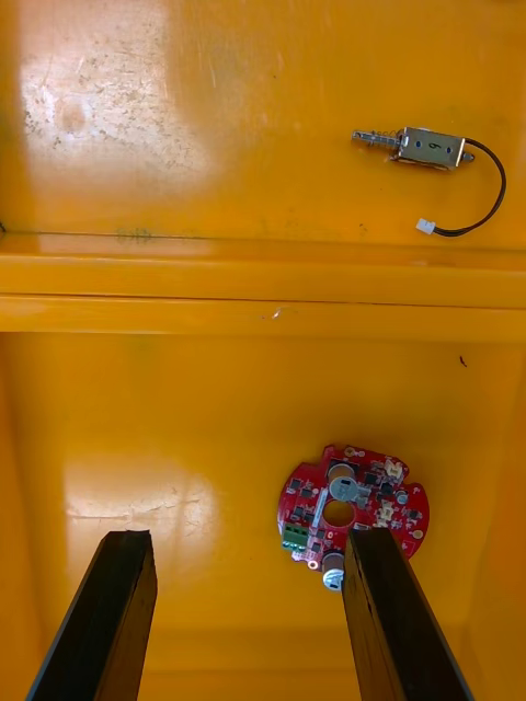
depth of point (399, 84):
8.2 inches
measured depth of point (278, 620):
11.8 inches
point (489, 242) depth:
9.1 inches
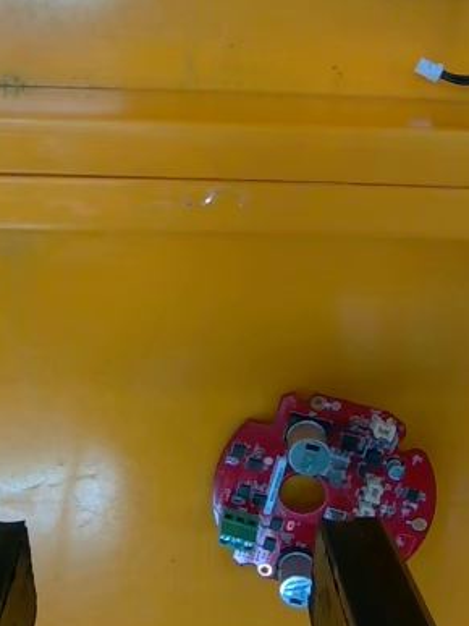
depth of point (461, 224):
7.2 inches
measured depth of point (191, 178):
6.6 inches
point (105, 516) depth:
11.2 inches
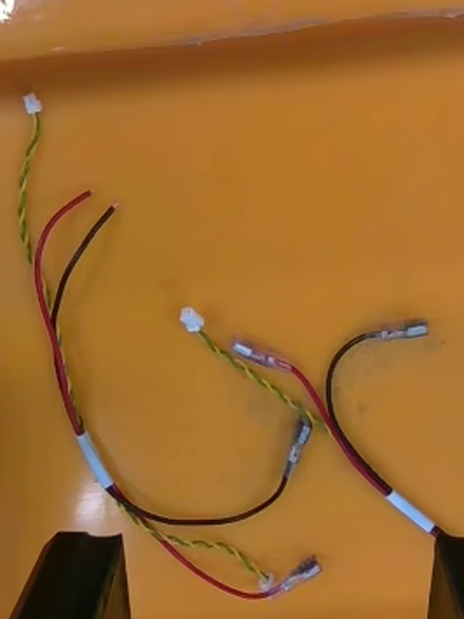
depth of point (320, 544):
11.1 inches
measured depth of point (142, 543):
11.3 inches
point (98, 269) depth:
9.5 inches
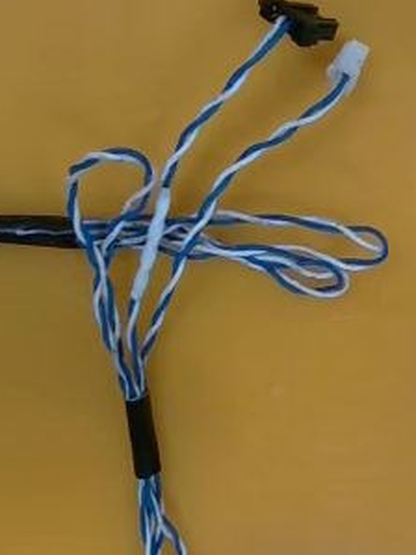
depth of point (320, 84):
5.6 inches
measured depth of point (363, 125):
5.7 inches
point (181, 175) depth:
5.9 inches
